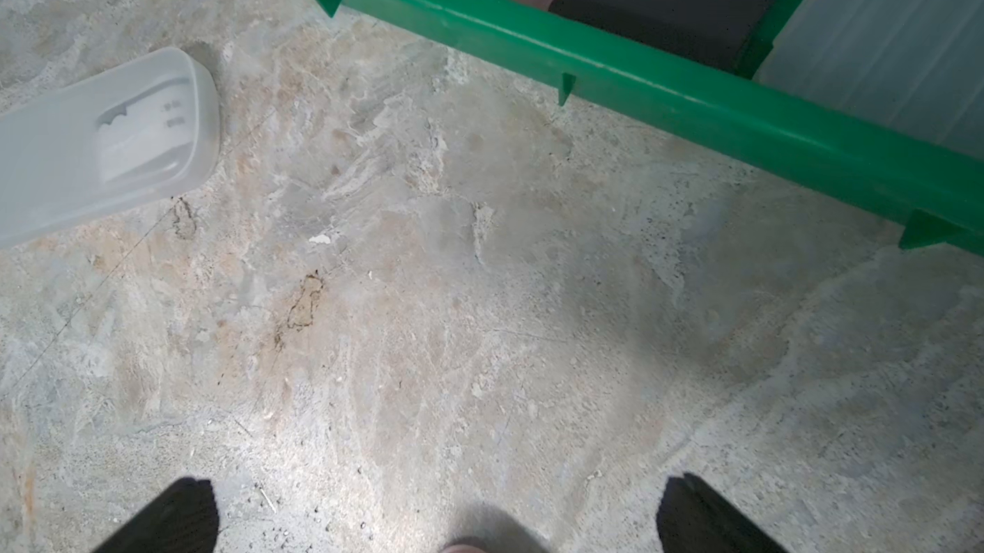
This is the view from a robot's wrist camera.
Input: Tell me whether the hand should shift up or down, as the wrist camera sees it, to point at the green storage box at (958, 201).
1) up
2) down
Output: 1)
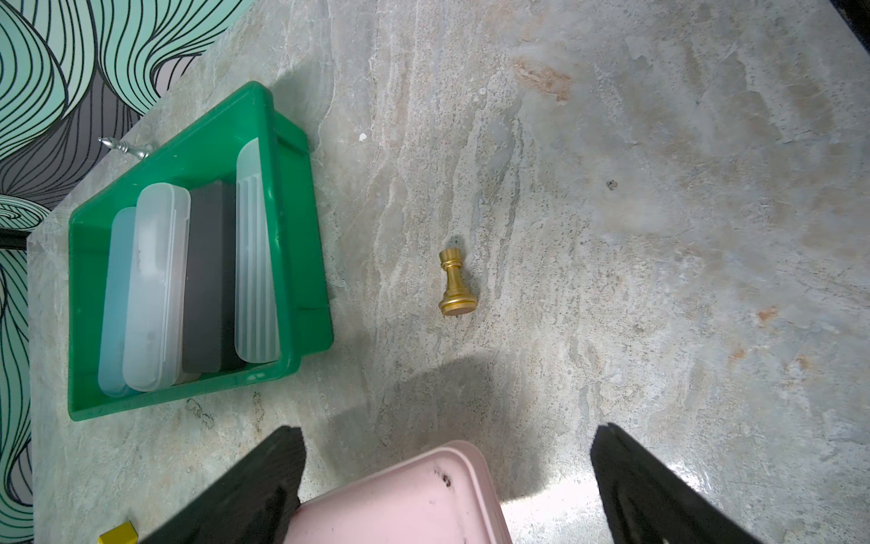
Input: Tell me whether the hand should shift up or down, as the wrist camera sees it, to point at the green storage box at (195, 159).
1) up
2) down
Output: 1)
